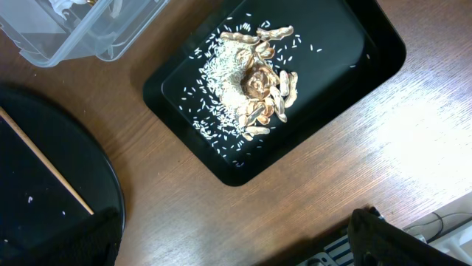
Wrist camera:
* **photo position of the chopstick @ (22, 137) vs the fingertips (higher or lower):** Higher
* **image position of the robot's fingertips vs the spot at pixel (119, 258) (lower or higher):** Higher
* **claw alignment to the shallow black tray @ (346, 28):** 0.135m to the right, then 0.066m up
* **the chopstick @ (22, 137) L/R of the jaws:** Left
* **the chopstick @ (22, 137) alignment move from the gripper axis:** 0.339m to the left, then 0.093m down
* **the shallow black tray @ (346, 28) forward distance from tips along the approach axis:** 0.243m
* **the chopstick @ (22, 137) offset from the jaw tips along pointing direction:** 0.267m
